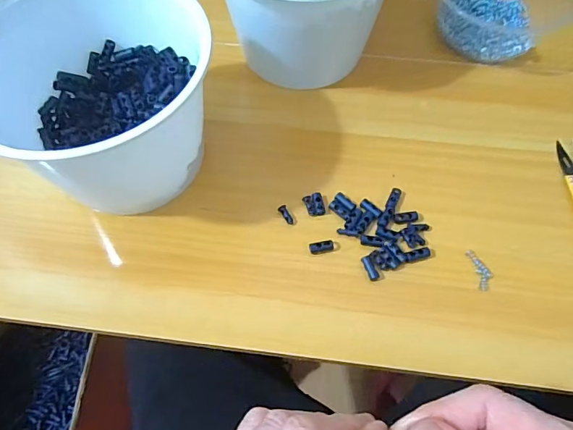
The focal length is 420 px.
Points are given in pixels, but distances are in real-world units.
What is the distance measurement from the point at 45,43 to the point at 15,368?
0.574 m

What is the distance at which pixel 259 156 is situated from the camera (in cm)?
37.5

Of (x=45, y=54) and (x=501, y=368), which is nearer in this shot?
(x=501, y=368)

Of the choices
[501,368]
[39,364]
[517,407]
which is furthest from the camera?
[39,364]

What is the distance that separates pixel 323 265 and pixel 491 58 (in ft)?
0.886

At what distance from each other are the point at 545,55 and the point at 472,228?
227 mm

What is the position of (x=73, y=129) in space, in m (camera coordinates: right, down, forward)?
(-0.180, -0.072, 0.358)

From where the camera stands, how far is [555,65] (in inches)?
16.89

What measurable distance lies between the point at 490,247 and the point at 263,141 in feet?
0.687

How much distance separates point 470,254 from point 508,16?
0.275 m

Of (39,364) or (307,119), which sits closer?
(307,119)

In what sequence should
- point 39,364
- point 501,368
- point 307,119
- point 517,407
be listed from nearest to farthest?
1. point 517,407
2. point 501,368
3. point 307,119
4. point 39,364

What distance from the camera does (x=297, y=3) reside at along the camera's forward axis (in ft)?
1.043

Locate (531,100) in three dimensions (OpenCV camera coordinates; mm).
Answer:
(243, -114, 420)

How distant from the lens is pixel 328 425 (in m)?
0.186

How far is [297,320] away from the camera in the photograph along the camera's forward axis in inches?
12.32

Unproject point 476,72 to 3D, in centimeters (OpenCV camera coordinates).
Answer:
(19.2, -14.5, 42.9)

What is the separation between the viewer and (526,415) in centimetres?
17.8

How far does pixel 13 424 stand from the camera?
663mm

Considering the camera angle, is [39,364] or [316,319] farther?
[39,364]

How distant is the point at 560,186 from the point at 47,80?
1.422ft

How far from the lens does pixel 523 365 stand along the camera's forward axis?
292 mm

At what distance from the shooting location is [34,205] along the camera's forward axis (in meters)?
0.354
